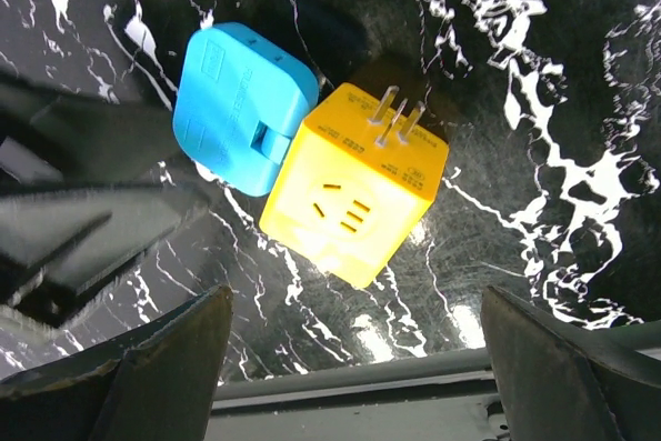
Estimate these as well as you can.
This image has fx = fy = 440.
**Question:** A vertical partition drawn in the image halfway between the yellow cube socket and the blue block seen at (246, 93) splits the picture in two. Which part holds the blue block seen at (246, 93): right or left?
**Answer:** left

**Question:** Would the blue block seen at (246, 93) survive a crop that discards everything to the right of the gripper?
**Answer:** yes

